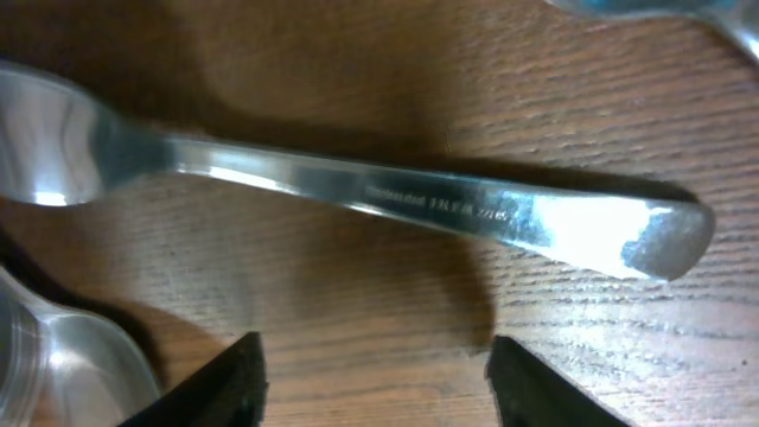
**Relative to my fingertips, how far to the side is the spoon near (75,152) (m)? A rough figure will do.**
For the spoon near (75,152): 0.07 meters to the left.

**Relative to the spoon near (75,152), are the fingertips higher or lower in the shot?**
In the shot, the fingertips appear lower than the spoon near (75,152).

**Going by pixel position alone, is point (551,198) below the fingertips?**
No.

